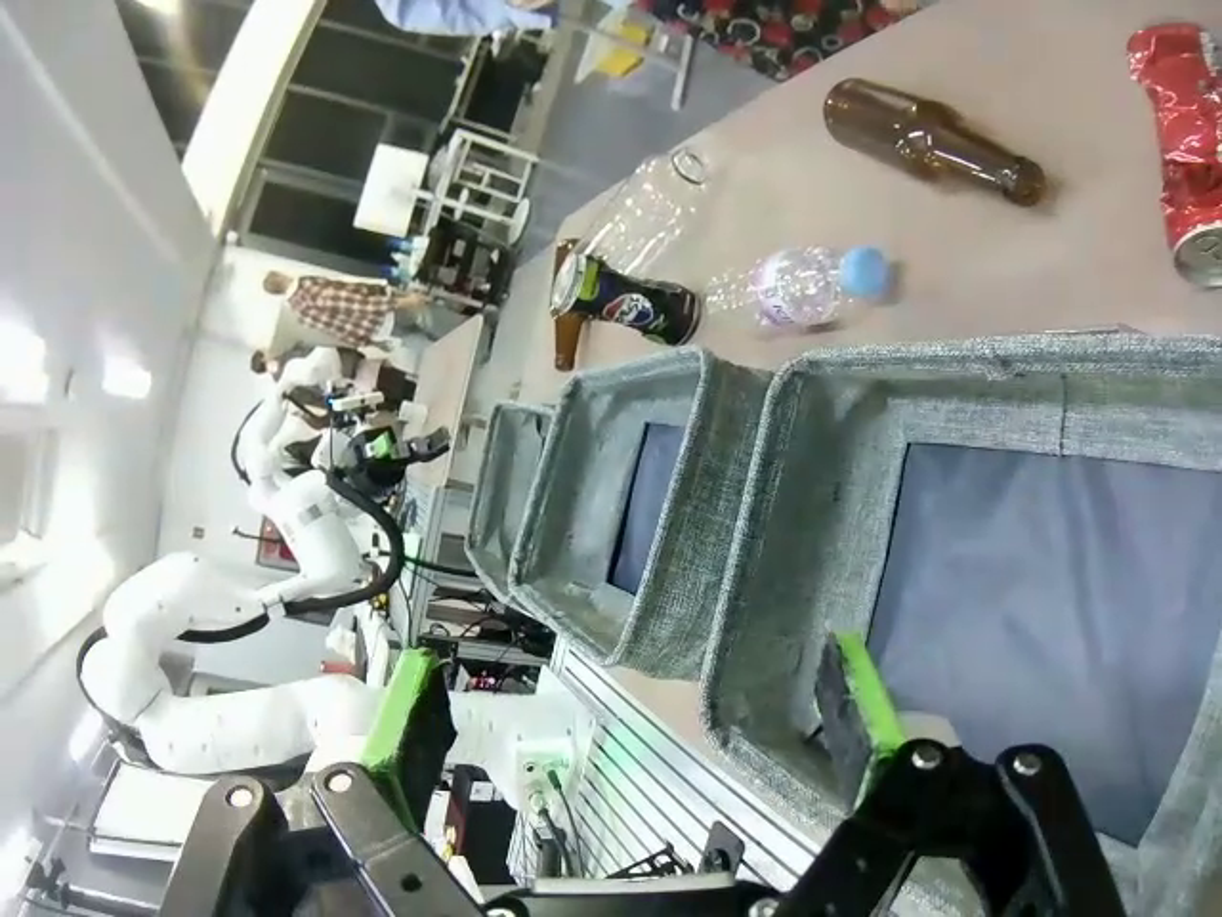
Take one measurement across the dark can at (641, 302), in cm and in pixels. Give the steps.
True span: about 14.0 cm
Edge pixels: (556, 282), (699, 317)
Apparent span = sqrt((699 - 556)^2 + (317 - 282)^2) = 147 px
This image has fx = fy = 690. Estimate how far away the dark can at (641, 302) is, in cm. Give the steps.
Distance = focal length * true span / apparent span = 690 * 14.0 / 147 = 65.7 cm
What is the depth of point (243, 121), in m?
4.674
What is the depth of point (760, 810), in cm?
60.3
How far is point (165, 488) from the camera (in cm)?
485.8
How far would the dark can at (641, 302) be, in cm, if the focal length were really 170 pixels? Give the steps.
Distance = focal length * true span / apparent span = 170 * 14.0 / 147 = 16.2 cm
